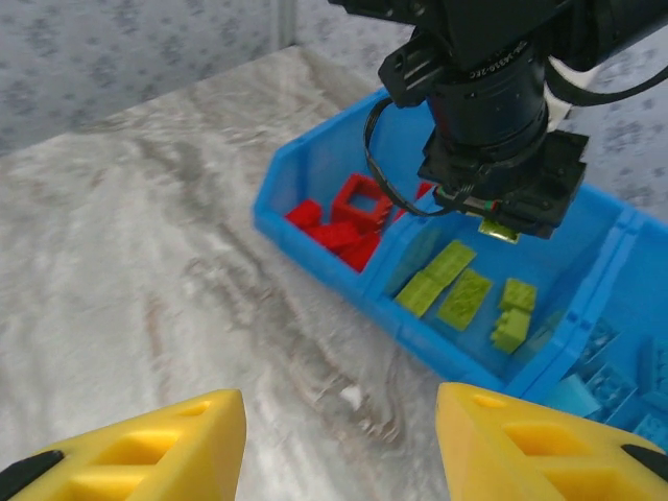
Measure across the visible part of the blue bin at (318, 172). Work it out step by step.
Actual size: about 30.6 cm
Edges: (269, 167), (585, 313)
Apparent size = sqrt((585 - 269)^2 + (313 - 167)^2) = 348 px
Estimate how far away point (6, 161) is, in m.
0.514
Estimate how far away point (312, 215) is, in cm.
46.1
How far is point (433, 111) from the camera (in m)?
0.204
